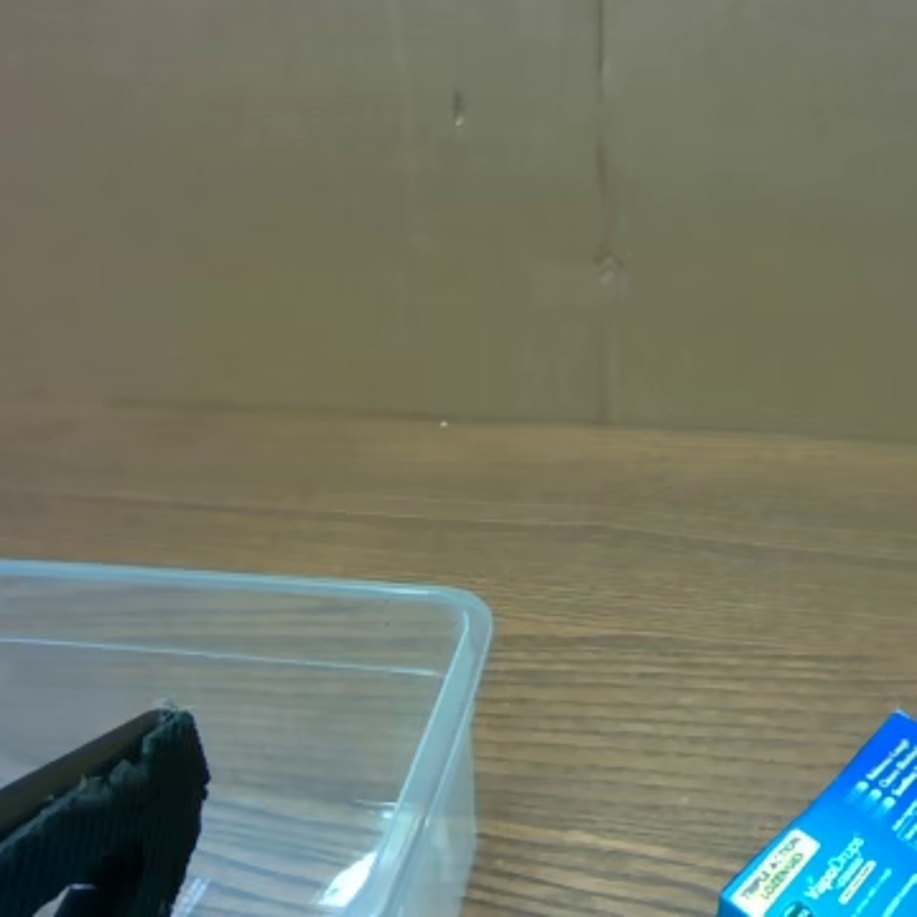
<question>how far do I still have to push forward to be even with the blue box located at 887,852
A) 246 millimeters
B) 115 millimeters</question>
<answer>B</answer>
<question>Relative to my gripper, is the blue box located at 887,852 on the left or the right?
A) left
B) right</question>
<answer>B</answer>
